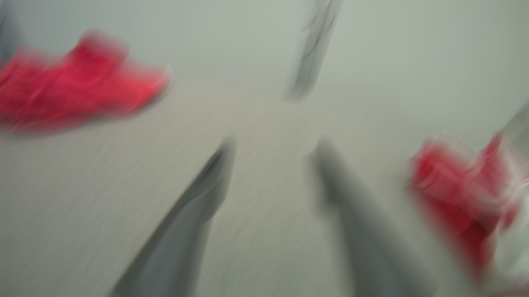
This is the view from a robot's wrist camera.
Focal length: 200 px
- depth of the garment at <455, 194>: 200 millimetres
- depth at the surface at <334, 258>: 177 millimetres
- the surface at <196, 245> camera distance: 67 millimetres
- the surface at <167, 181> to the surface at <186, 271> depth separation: 146 millimetres
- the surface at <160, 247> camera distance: 56 millimetres
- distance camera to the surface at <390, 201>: 233 millimetres
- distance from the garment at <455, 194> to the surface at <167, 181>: 298 millimetres
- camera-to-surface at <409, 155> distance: 316 millimetres
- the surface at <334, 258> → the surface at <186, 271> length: 159 millimetres
